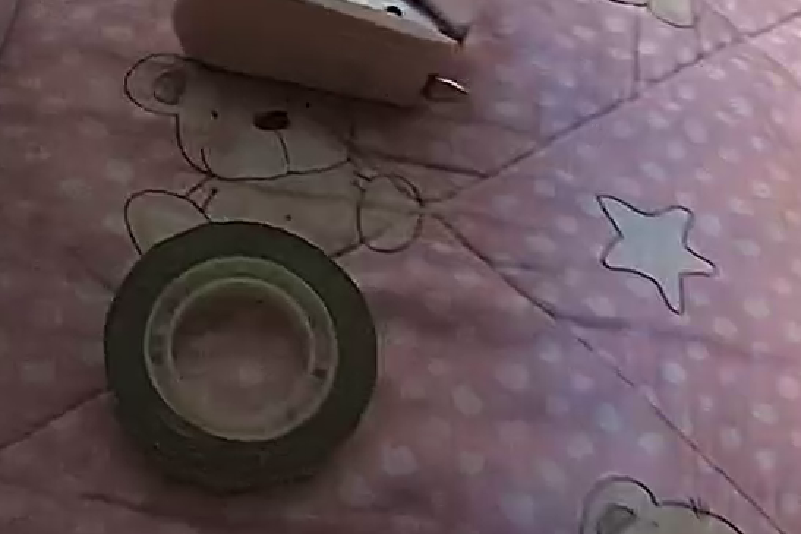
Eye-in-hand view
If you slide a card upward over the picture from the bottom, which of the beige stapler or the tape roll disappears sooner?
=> the tape roll
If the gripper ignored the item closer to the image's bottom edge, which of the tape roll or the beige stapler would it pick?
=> the beige stapler
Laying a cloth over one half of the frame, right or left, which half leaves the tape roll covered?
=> left
